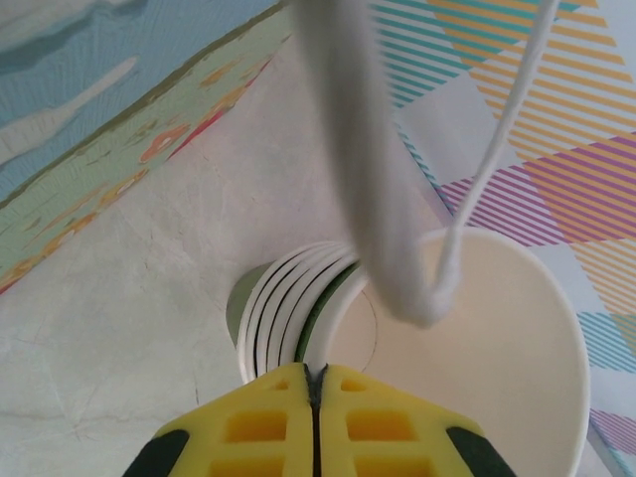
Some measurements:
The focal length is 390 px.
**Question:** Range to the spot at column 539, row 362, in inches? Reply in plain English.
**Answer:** The camera is 4.9 inches from the spot at column 539, row 362.

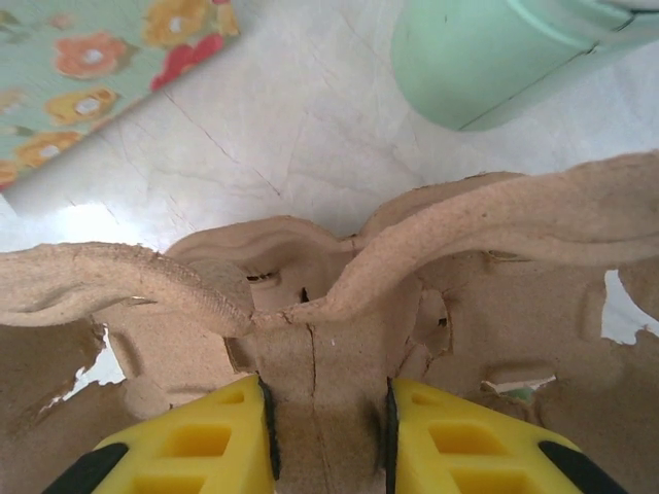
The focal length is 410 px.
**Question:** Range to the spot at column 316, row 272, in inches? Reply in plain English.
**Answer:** The camera is 7.9 inches from the spot at column 316, row 272.

